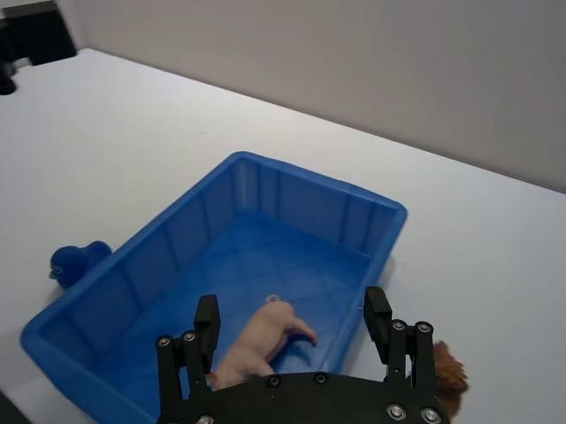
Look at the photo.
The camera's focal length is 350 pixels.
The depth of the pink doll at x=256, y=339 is 9.8 in.
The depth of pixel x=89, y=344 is 9.9 in.
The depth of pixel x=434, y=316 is 12.0 in.
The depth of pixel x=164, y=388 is 5.0 in.
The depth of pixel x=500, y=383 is 10.3 in.
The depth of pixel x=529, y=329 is 11.7 in.
